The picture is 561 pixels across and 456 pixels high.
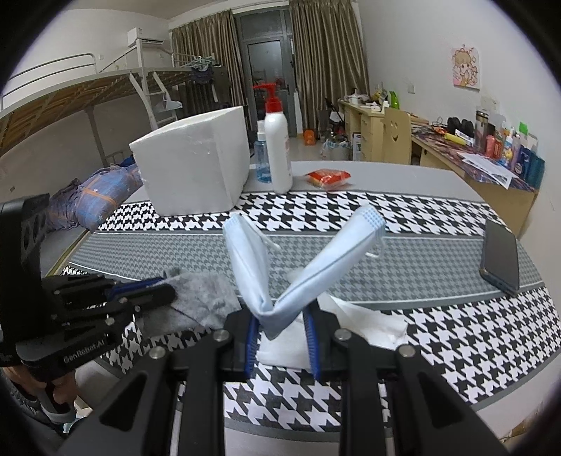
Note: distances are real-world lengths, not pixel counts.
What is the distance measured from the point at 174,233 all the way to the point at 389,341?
13.16 inches

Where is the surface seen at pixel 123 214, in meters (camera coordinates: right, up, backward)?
(-0.387, 0.060, -0.422)

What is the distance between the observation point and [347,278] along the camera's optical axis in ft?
0.729

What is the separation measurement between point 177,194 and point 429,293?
39.6 cm

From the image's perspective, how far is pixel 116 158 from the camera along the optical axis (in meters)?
1.898

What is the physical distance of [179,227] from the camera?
340 mm

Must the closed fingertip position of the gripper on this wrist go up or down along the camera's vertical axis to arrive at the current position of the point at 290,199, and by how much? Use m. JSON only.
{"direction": "up", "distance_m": 0.104}

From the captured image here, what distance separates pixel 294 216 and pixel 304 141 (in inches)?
133.47

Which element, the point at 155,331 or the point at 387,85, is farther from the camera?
the point at 387,85

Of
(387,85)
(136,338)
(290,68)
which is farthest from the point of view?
(290,68)

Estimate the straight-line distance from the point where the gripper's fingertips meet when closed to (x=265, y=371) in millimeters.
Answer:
79

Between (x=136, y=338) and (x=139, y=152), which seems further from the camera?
(x=139, y=152)

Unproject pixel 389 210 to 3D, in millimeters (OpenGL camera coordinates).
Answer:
(175, 46, -313)

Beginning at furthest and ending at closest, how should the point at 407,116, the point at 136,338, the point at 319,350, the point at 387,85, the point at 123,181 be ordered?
the point at 387,85
the point at 123,181
the point at 407,116
the point at 136,338
the point at 319,350

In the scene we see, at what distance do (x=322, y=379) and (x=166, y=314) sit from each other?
0.148 metres

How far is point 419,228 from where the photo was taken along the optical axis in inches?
10.69

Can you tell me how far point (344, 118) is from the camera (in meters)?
2.581

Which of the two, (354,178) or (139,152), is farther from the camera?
(354,178)

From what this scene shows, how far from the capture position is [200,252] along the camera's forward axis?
28.3 cm

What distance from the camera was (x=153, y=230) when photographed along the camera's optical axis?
0.343 m

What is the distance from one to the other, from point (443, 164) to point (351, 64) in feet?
10.668

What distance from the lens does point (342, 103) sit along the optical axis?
2.470 m

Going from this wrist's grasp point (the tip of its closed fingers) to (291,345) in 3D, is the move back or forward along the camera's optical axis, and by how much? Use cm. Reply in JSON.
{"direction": "forward", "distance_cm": 3.9}

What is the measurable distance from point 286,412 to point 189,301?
12.1 cm

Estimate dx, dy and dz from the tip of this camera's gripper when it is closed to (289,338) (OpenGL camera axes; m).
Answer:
(0.006, -0.050, -0.044)

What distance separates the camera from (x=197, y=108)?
3198mm

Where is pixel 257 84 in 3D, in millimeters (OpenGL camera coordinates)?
(-417, 2729, -3068)
